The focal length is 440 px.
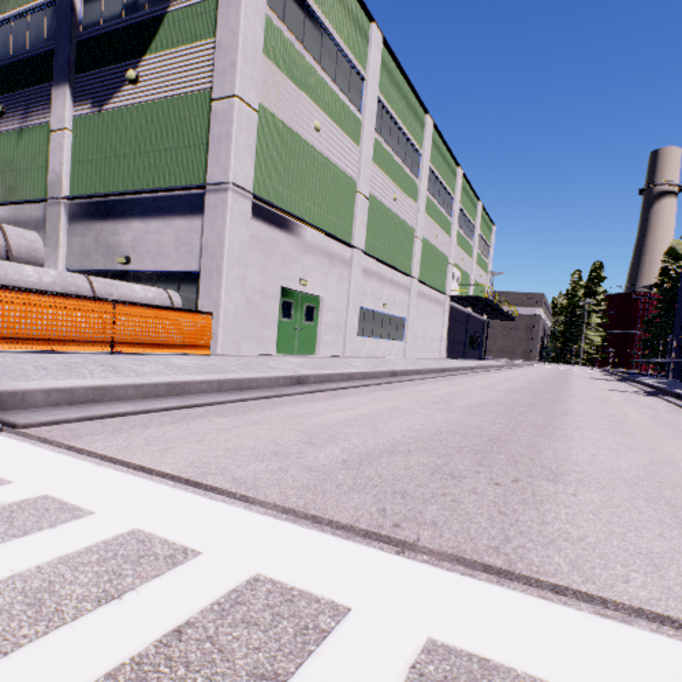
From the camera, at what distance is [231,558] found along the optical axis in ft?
5.94

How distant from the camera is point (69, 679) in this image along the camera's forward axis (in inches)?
45.2

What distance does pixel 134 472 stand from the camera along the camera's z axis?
2.82 meters

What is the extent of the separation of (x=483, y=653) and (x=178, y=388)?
489cm

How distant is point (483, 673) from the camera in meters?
1.21

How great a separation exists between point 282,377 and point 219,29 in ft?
39.5

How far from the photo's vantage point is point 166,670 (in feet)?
3.90

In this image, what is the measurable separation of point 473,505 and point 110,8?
68.9ft

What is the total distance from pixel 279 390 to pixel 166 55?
13.8 metres

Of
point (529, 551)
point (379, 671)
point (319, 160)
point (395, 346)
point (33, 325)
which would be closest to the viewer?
point (379, 671)

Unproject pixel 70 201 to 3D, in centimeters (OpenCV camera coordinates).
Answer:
(-994, -509, 1750)

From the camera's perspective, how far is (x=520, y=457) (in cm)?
391

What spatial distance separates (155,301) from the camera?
13086mm

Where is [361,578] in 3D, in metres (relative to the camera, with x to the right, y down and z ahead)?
(0.09, 0.96, 1.70)

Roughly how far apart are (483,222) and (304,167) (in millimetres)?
32059

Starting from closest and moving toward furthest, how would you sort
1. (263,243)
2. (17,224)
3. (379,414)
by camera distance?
(379,414) < (263,243) < (17,224)

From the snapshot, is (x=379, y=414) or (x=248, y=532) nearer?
(x=248, y=532)

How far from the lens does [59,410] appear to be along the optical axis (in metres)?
4.19

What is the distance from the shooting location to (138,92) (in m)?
15.8

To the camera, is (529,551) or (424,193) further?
(424,193)

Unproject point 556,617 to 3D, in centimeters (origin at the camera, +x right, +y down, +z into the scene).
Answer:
(80, 102, 149)

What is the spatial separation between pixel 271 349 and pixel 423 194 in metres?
16.9
